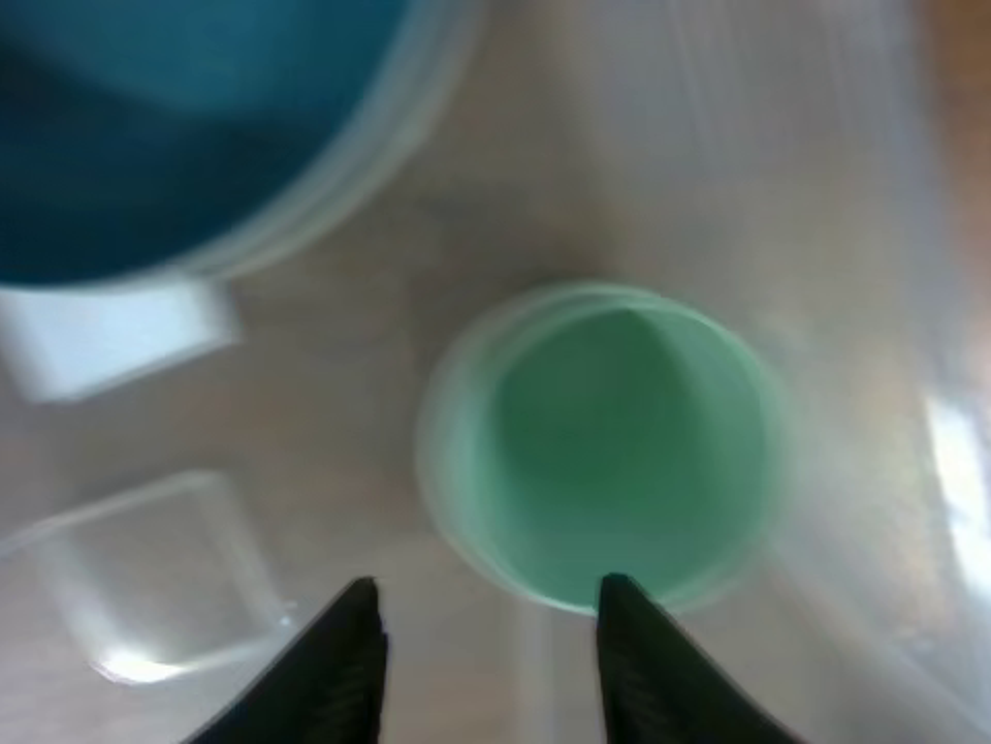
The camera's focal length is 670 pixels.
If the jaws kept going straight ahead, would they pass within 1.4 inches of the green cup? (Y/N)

N

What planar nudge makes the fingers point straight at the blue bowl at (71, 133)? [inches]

left 4.9 and up 2.0

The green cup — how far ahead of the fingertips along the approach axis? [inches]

5.4

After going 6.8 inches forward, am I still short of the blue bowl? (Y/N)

N

